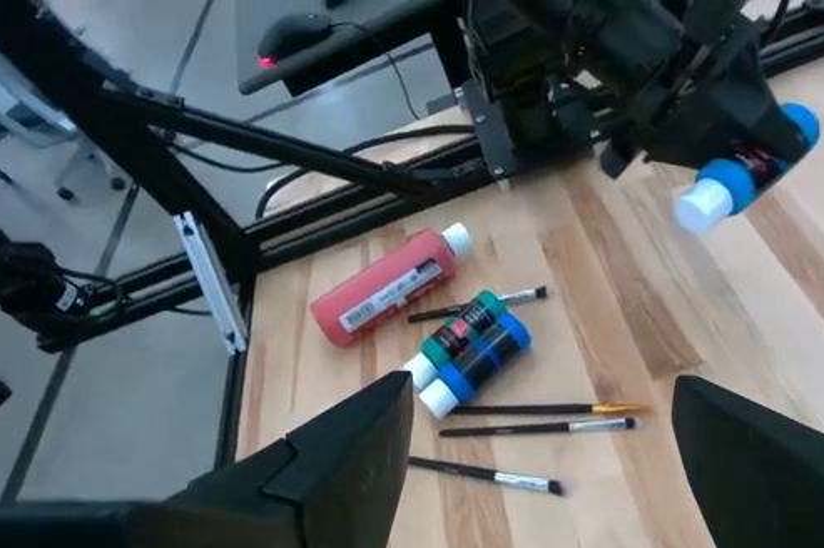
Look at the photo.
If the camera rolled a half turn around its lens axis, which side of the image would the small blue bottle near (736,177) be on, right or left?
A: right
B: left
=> B
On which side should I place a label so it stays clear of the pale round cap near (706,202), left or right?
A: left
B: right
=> A
